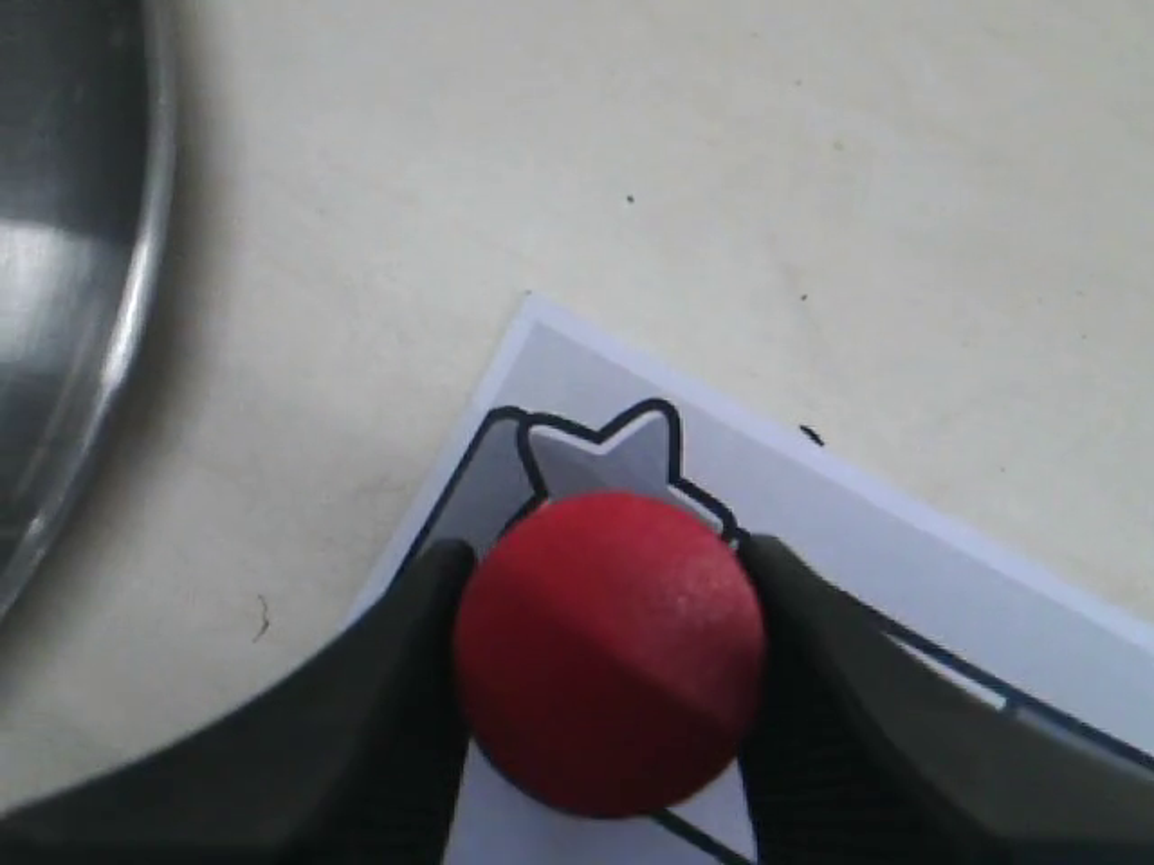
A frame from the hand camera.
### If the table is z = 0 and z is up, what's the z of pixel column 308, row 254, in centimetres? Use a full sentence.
Pixel column 308, row 254 is 0.0 cm above the table.

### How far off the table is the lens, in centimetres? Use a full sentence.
The camera is 15.4 cm above the table.

